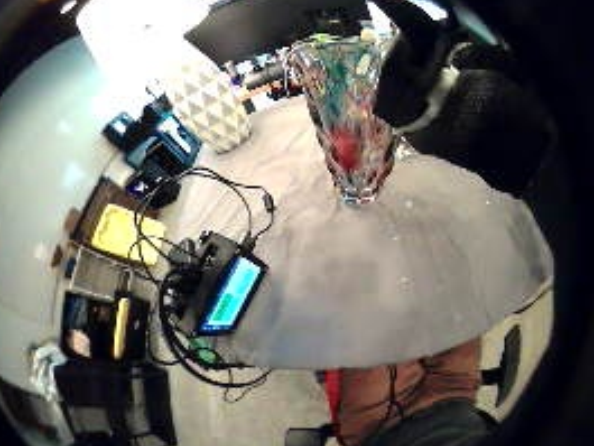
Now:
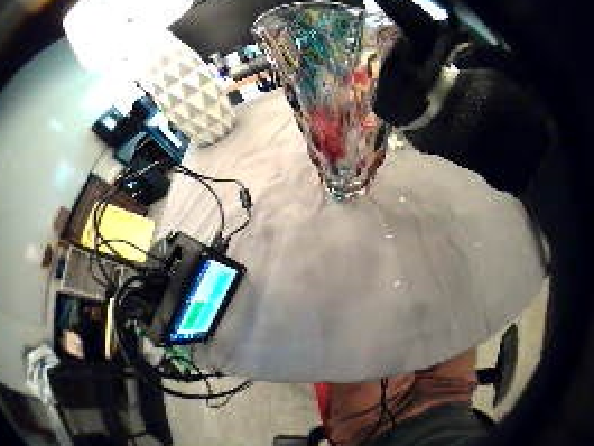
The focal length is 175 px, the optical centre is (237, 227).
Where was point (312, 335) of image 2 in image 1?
[330, 324]
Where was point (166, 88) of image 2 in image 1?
[187, 96]
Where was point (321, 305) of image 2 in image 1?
[337, 298]
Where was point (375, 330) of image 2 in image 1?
[385, 319]
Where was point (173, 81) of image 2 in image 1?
[193, 90]
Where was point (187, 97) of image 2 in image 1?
[206, 106]
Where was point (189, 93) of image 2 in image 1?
[209, 102]
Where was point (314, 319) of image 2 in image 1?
[332, 310]
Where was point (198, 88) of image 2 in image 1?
[217, 98]
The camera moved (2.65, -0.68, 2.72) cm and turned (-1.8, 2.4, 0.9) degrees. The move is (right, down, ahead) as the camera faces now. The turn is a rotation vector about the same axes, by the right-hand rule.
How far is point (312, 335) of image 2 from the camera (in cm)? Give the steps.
Same point in image 1: (330, 324)
Lens distortion: too large to triangulate
Depth by eye ≈ 17.0 cm
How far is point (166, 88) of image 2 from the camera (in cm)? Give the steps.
Same point in image 1: (187, 96)
Lens distortion: too large to triangulate
Depth by eye ≈ 39.9 cm
